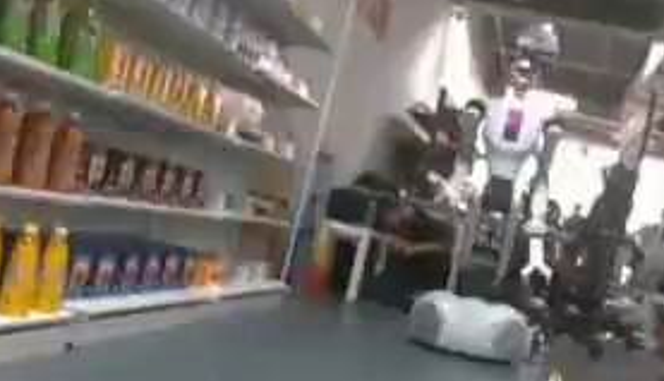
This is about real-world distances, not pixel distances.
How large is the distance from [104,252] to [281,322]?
1261mm

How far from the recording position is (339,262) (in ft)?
17.926

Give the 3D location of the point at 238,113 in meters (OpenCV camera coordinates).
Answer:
(-0.389, -0.333, 3.605)

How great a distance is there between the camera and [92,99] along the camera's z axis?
2.344m

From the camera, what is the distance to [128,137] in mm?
2741

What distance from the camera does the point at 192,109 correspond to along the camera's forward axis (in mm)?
3102

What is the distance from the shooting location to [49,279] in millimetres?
2188

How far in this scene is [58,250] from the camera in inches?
86.43

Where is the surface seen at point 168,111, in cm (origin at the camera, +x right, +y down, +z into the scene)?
(-49.7, -24.5, 262.5)

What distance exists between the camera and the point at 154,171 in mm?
2806

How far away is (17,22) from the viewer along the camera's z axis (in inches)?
75.40

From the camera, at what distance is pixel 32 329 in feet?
7.002

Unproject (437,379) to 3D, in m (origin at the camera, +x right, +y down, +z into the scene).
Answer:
(0.423, 0.752, 3.058)

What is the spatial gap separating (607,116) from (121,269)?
219.23 inches

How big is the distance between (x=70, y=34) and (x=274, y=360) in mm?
1257
